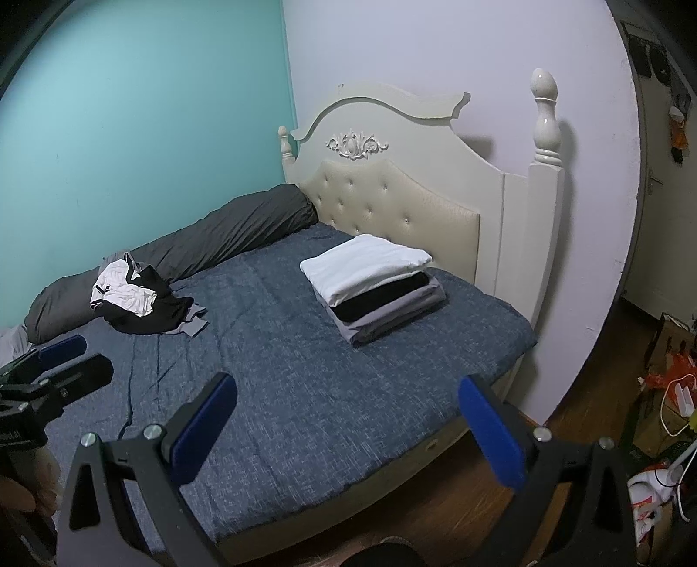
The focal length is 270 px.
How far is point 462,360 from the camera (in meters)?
0.47

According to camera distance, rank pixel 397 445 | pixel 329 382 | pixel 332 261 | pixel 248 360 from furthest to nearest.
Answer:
1. pixel 332 261
2. pixel 248 360
3. pixel 329 382
4. pixel 397 445

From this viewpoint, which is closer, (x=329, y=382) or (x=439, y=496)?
(x=329, y=382)

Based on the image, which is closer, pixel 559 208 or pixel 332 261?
pixel 559 208

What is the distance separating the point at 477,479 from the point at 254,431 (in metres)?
0.69

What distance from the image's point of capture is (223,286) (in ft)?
2.96

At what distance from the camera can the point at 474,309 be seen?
1.865ft

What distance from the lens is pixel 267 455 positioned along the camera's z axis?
0.36 m

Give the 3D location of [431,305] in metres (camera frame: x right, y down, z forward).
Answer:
(0.179, 0.014, 0.583)

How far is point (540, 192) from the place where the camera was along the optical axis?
1.272ft

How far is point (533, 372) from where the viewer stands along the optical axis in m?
0.66

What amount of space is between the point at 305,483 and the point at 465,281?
0.59 metres

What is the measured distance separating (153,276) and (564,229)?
1355 millimetres

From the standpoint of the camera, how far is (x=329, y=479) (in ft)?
1.07

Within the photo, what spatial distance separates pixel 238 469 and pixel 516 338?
581 mm

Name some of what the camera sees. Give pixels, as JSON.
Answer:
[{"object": "wooden floor", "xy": [584, 410]}]

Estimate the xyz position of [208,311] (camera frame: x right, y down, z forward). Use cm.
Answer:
(-45.4, 4.0, 77.5)

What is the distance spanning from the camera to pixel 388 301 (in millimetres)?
537
